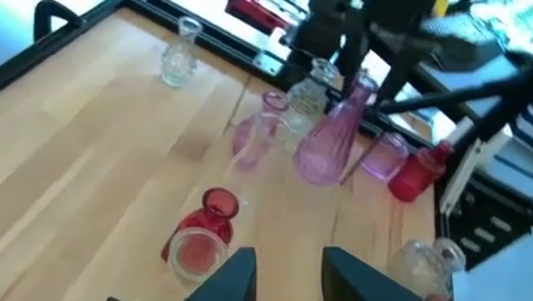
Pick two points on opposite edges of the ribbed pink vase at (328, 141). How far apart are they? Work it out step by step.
Real size: about 14.7 cm
Edge pixels: (309, 181), (362, 76)
Apparent size = sqrt((362 - 309)^2 + (181 - 76)^2) = 118 px
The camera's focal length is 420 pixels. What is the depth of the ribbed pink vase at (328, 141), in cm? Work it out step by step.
Depth = focal length * real size / apparent size = 420 * 14.7 / 118 = 52.3 cm
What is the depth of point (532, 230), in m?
0.89
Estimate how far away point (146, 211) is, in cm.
55.5
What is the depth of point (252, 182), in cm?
65.6
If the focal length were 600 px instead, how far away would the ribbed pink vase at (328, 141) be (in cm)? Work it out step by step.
Depth = focal length * real size / apparent size = 600 * 14.7 / 118 = 74.7 cm
